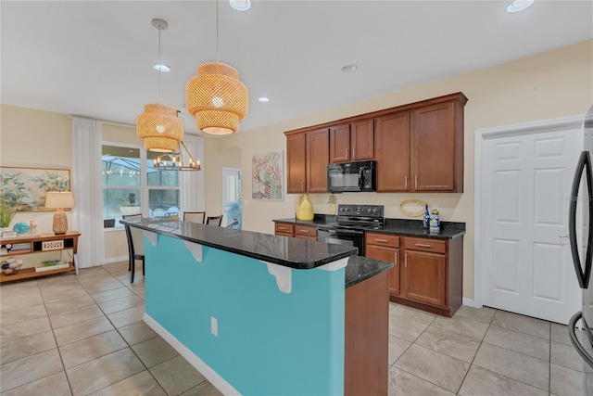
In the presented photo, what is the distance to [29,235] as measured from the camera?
4.34m

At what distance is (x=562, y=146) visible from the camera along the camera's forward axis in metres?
2.73

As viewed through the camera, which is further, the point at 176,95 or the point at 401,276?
the point at 176,95

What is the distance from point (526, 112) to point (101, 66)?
4.56 m

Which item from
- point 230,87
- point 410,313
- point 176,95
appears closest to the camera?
point 230,87

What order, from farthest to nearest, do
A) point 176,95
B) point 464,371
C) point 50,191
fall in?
point 50,191 > point 176,95 > point 464,371

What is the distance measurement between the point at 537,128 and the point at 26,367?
5043 mm

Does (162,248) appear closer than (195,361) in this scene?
No

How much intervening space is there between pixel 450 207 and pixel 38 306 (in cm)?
511

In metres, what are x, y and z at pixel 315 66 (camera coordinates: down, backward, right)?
(-1.46, -3.06, 0.21)

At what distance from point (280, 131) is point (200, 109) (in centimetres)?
380

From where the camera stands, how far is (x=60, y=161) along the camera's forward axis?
15.8ft

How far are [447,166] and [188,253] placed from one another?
9.27 feet

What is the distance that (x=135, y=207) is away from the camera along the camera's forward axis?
18.9 feet

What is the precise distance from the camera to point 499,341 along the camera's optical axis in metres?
2.48

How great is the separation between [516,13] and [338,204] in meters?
2.95

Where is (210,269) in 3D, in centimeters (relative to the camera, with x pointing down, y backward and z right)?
(50, -195, -61)

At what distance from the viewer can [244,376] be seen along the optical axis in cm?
173

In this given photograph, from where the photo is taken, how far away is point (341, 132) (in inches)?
159

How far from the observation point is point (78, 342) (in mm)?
2502

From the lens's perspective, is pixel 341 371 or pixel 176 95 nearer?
pixel 341 371

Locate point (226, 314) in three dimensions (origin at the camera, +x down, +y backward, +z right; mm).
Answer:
(774, -1830, -464)

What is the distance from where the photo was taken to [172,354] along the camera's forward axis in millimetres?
2295
